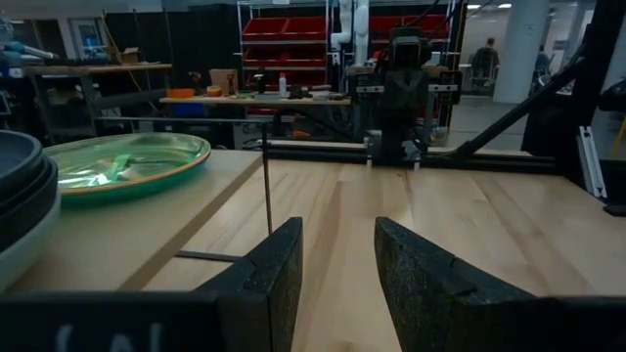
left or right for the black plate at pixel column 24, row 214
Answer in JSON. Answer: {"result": "left"}
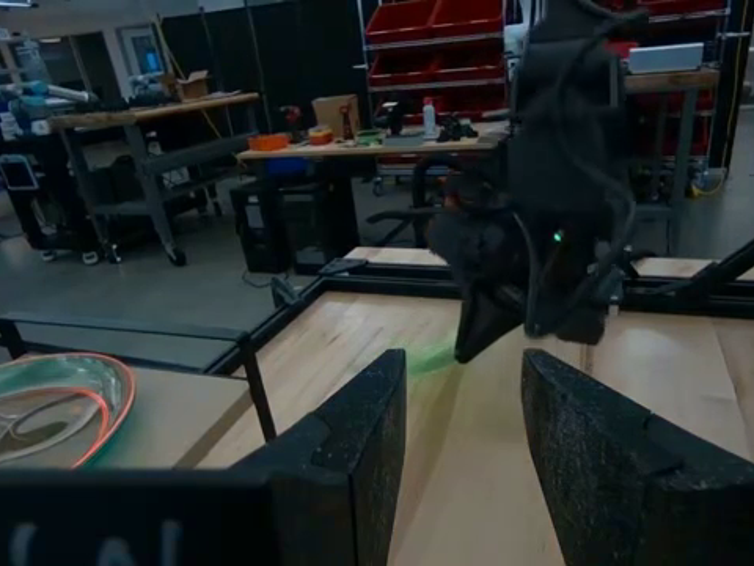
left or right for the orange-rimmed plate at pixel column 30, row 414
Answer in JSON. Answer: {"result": "left"}
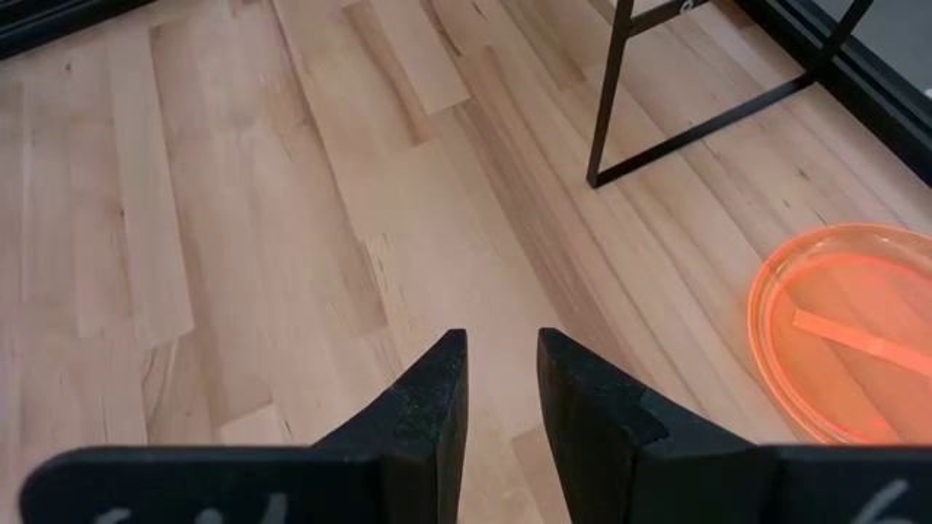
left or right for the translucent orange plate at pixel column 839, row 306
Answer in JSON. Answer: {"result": "right"}
